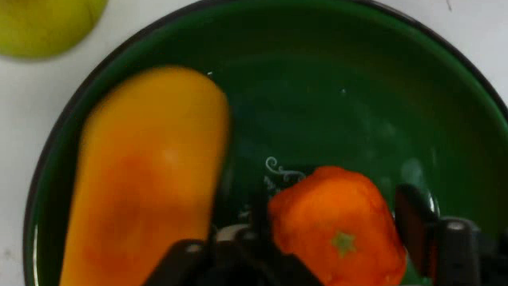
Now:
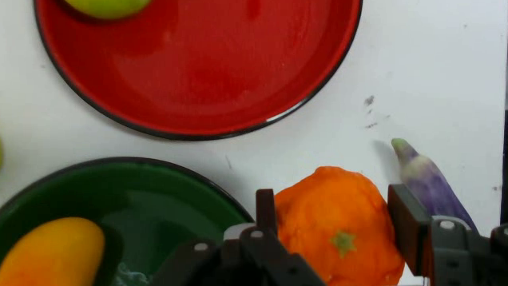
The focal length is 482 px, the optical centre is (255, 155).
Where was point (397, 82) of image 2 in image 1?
out of view
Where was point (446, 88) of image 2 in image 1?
out of view
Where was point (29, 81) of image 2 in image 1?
out of view
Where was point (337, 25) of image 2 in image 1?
out of view
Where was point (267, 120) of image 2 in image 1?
out of view
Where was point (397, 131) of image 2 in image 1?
out of view
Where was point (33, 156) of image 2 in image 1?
out of view
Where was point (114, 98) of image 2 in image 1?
out of view
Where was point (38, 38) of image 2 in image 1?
out of view
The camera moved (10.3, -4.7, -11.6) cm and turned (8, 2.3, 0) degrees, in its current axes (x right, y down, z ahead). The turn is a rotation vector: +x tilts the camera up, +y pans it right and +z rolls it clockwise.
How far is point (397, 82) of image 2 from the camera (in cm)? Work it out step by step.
In image 1: out of view, so can't triangulate
Depth ≈ 38.3 cm
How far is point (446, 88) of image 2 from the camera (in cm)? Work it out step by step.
In image 1: out of view, so can't triangulate
Depth ≈ 38.4 cm
